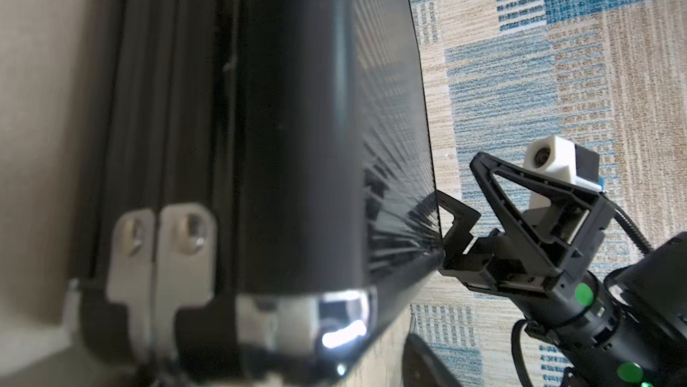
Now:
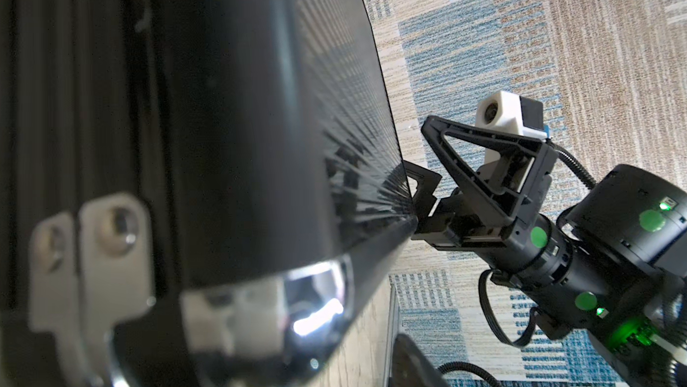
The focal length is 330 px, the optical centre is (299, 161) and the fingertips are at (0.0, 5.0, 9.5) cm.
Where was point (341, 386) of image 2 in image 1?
out of view
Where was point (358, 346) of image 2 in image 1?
[374, 372]
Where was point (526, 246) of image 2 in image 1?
[569, 302]
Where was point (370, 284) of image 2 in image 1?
[392, 311]
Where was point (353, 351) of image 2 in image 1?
[368, 377]
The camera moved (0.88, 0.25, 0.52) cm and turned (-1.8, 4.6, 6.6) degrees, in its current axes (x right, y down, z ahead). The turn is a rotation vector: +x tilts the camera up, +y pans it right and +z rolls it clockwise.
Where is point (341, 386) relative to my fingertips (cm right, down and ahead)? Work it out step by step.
In image 1: out of view, so can't triangulate
Estimated depth: about 23.8 cm
Right of the camera: about 3.0 cm
Down from the camera: about 15.2 cm
Offset = (right, down, depth) - fingertips = (3.0, 15.2, 23.8) - (0.0, 5.0, 9.5) = (3.0, 10.2, 14.3) cm
Is that point where the fingertips would close? no
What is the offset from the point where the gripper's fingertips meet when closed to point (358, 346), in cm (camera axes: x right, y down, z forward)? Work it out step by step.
In image 1: (374, 372)
Lens distortion: small, but non-square pixels can throw off triangulation
Estimated depth: about 30.1 cm
Right of the camera: about 5.4 cm
Down from the camera: about 15.8 cm
Offset = (right, down, depth) - fingertips = (5.4, 15.8, 30.1) - (0.0, 5.0, 9.5) = (5.4, 10.8, 20.6) cm
Is that point where the fingertips would close? no
